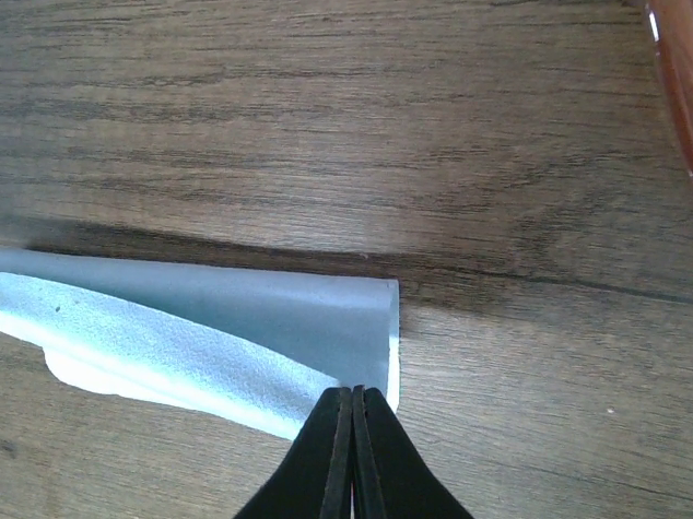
Prompt: Is the spot at pixel <30, 485> at less than 20 in from the camera? Write 1 for yes and 0 for no.
Response: 1

Prompt: please estimate depth for the spot at pixel <385, 350>
(in inches)
Response: 5 in

Prompt: Along the viewing direction, how far away is the spot at pixel <432, 181>? (in inches)
Response: 4 in

Prompt: The spot at pixel <305, 361> or the spot at pixel <601, 190>, which one's closer?
Response: the spot at pixel <601, 190>

Prompt: Estimate depth: the spot at pixel <642, 478>. (in inches)
Response: 5 in

